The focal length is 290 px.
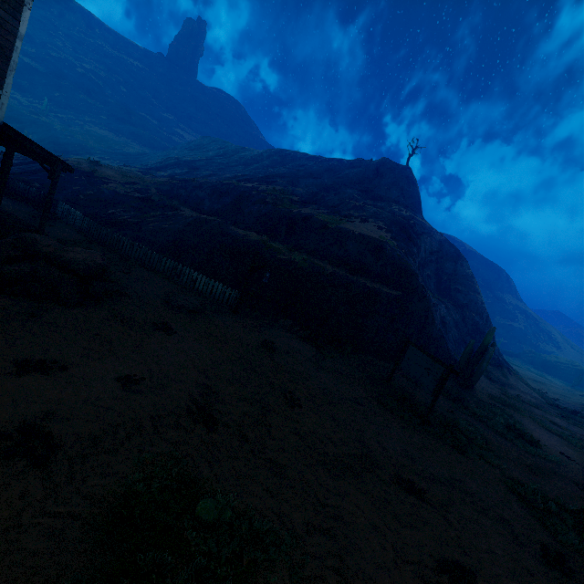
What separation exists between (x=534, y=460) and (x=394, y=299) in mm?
9397

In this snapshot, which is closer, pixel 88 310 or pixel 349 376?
pixel 88 310

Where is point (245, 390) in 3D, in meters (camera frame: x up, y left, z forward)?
(-2.56, 1.23, 7.62)

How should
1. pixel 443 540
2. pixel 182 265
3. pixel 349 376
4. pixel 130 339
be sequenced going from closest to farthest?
pixel 443 540 < pixel 130 339 < pixel 349 376 < pixel 182 265

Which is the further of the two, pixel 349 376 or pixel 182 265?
pixel 182 265

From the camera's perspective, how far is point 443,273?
3412 centimetres

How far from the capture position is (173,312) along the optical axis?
36.3 ft

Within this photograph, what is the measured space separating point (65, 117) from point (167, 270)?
303ft

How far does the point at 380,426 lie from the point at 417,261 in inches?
845

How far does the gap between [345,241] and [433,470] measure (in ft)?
49.3

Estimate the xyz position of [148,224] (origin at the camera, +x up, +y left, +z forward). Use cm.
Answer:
(474, 1015, 2062)

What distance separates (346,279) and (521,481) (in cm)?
1111

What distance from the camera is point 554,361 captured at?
6962cm

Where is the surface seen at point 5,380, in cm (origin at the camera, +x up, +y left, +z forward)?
(-148, 476, 486)

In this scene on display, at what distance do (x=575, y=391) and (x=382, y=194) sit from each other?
140 feet

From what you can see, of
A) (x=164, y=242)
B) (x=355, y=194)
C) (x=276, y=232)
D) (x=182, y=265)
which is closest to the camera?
(x=182, y=265)

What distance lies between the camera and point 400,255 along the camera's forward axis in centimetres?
2128

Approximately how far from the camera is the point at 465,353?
17859mm

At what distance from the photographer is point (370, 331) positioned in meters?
16.5

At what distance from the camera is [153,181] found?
101 feet

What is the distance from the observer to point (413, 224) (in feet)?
101

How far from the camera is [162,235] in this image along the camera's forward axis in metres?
19.0
